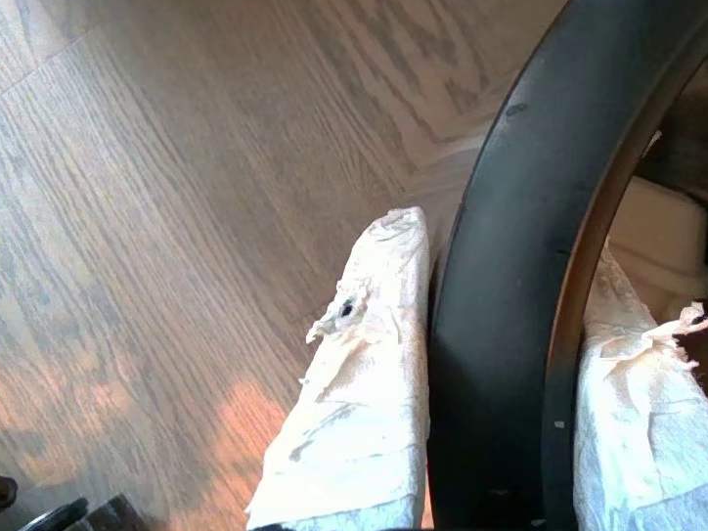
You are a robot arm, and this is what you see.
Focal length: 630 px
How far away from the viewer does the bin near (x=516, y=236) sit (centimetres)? It's 9.2 cm away.
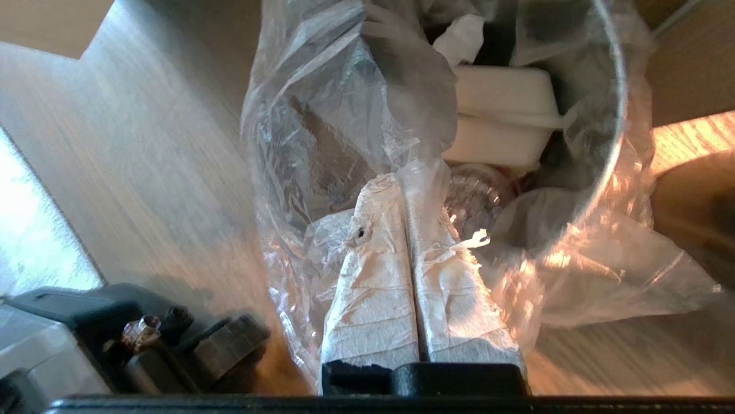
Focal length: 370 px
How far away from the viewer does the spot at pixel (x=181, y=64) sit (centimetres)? It's 61.8 cm away.
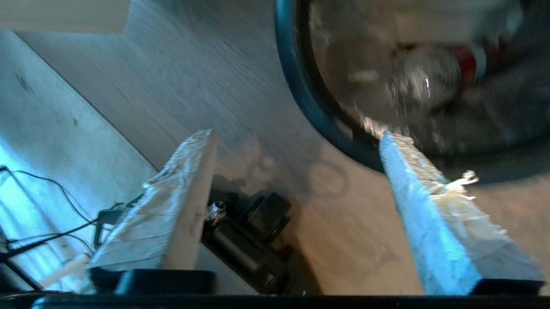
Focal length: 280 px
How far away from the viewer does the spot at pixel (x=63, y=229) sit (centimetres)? It's 115.8 cm away.
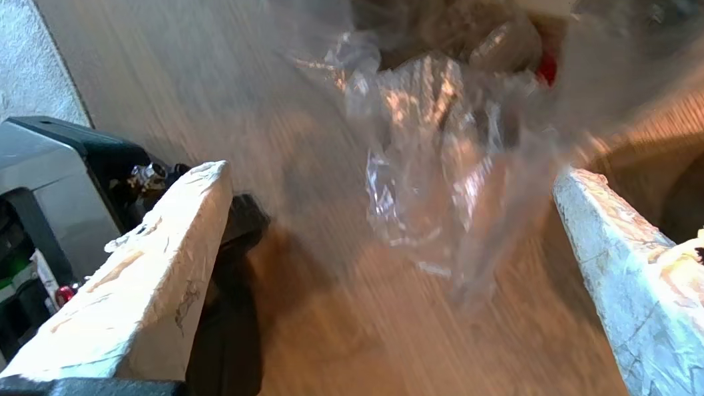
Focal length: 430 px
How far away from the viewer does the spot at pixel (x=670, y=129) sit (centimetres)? It's 44.4 cm away.
